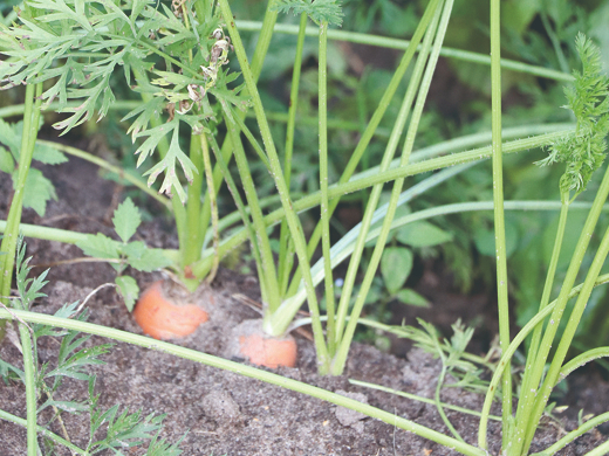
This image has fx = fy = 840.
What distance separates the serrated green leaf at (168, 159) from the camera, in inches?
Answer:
13.7 inches
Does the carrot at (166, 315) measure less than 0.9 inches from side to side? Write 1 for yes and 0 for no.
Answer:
0
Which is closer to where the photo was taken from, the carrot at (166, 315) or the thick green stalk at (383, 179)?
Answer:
The thick green stalk
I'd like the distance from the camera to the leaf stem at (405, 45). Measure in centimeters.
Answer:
44.4 centimeters
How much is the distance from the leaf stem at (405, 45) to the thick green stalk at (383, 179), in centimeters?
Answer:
10.5 centimeters
